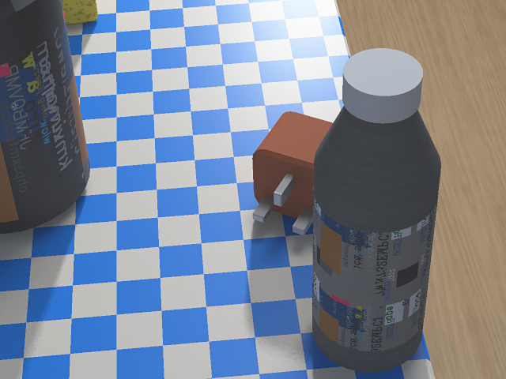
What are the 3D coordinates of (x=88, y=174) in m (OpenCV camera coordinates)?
(-0.087, -0.008, 0.596)

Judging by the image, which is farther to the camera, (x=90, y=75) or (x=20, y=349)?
(x=90, y=75)

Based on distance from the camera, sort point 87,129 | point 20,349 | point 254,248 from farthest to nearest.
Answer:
point 87,129, point 254,248, point 20,349

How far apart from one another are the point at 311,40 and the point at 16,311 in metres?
0.264

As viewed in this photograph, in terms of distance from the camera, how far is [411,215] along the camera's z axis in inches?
17.43

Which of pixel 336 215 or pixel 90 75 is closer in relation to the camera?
pixel 336 215

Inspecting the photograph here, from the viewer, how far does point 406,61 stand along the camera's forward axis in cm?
42.6

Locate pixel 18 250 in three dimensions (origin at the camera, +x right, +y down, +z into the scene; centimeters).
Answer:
(-11.9, 3.1, 56.8)

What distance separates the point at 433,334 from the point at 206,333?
1.174m

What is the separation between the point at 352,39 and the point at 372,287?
1.778m

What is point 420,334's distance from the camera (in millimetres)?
509

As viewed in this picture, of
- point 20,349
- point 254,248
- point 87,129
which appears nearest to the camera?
point 20,349

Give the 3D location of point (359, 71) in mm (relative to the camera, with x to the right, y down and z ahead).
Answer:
(40, -45, 423)

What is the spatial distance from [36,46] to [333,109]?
0.647 ft

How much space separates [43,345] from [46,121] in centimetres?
10.7

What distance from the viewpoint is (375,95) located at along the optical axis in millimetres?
412

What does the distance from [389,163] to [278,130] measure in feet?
0.478

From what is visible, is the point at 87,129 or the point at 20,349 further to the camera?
the point at 87,129

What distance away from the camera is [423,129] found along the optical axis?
1.431 ft

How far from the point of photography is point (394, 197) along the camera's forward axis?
17.08 inches

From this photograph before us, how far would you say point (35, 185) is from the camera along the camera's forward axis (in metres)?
0.556

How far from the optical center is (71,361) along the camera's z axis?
515mm

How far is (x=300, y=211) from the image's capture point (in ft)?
1.875
